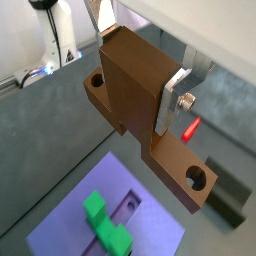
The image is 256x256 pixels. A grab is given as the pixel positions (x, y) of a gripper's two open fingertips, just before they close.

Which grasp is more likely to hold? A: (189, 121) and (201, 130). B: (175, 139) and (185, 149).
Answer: A

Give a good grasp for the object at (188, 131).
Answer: [[186, 126], [196, 135]]

